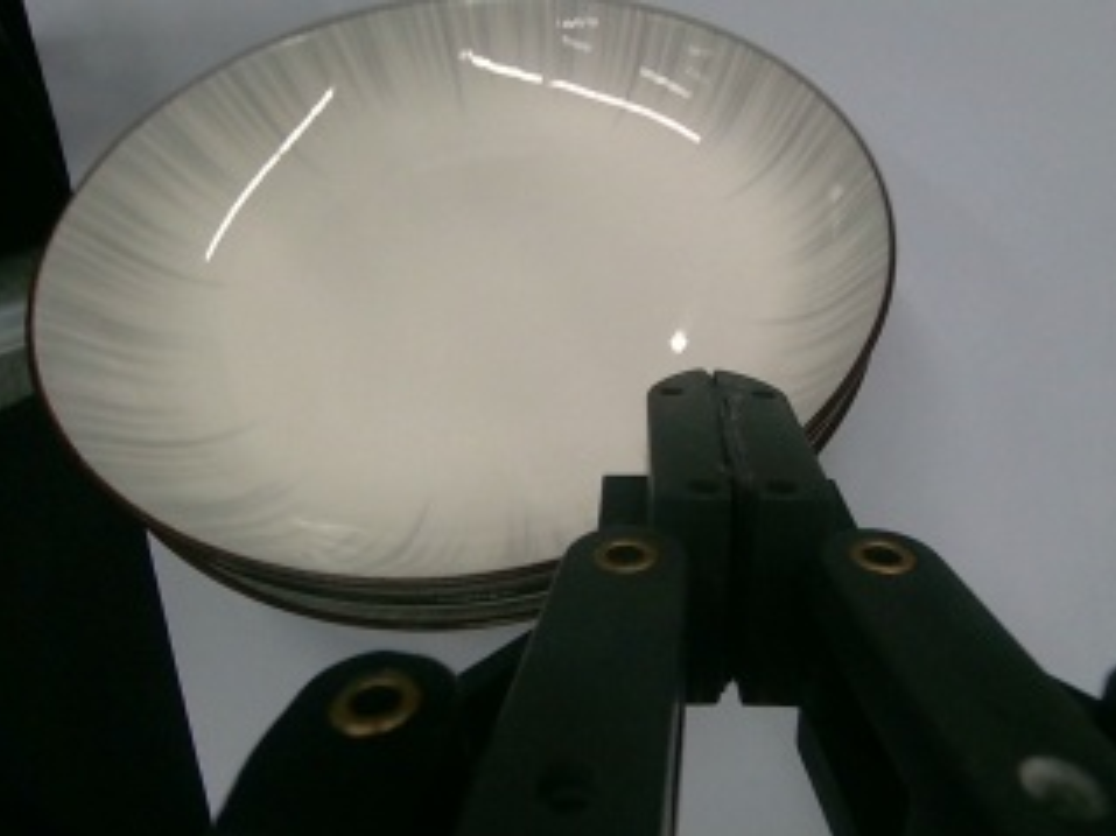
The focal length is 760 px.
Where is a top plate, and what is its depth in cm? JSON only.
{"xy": [484, 211], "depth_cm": 22.4}
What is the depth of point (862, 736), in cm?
6.5
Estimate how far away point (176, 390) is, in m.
0.18
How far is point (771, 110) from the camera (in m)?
0.21
